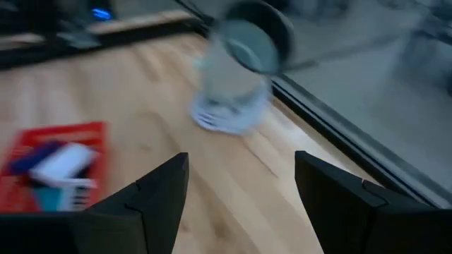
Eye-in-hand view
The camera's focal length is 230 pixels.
Compared with the jaws, the red tray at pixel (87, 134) is off to the left.
From the viewpoint of this photo, the red tray is 32.7 cm away.
